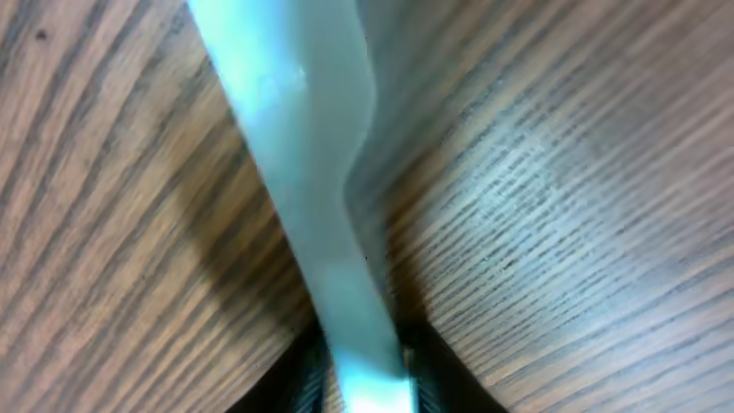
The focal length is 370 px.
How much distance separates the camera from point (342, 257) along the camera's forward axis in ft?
0.263

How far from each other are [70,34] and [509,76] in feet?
0.228

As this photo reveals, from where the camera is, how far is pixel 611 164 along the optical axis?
0.070 m

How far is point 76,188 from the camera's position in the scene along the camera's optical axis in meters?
0.071

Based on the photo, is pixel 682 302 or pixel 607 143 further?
pixel 682 302

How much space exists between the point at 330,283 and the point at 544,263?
4.8 centimetres

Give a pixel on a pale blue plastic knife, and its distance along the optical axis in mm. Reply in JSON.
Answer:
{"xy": [310, 172], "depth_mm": 70}

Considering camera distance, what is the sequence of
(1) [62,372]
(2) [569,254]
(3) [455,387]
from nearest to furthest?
(3) [455,387], (2) [569,254], (1) [62,372]

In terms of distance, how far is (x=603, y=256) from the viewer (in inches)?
3.22

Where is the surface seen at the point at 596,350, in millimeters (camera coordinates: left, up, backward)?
(-63, -40, -100)

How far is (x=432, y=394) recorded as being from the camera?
0.063 metres

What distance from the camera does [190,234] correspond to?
0.078 metres

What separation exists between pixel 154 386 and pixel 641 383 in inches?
5.63

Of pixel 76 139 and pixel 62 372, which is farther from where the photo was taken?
pixel 62 372

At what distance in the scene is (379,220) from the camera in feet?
0.249

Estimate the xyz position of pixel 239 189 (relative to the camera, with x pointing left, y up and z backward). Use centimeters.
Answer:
(2.4, 0.3, -7.2)

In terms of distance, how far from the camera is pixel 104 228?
77 millimetres

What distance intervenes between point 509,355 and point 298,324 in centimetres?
5.8
